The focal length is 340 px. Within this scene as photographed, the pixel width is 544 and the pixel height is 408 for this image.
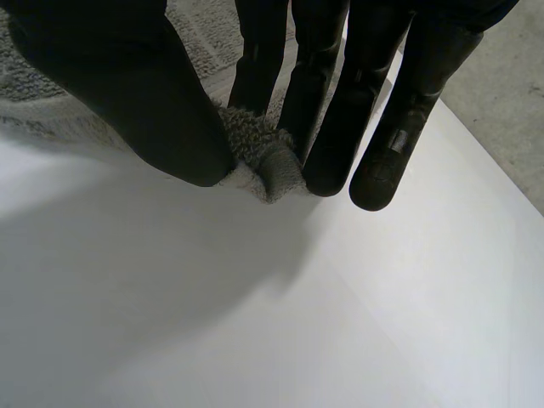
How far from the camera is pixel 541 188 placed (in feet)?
1.862

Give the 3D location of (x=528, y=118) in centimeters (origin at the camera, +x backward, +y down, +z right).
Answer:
(-54.7, -13.6, 42.7)

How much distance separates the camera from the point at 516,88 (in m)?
0.542

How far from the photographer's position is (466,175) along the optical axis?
0.469 metres

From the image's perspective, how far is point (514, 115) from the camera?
55.5cm

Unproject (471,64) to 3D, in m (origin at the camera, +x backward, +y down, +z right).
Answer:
(-0.564, -0.233, 0.344)

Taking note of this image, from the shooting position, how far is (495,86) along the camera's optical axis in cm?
55.6

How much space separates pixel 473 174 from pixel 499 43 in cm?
23.2

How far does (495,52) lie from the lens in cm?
54.0

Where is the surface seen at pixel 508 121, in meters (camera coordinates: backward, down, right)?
(-0.563, -0.136, 0.407)

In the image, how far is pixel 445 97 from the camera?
23.63 inches

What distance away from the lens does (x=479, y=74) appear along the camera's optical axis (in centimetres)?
56.3

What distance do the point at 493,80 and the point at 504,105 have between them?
47mm

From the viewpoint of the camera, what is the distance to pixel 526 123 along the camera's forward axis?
0.550m
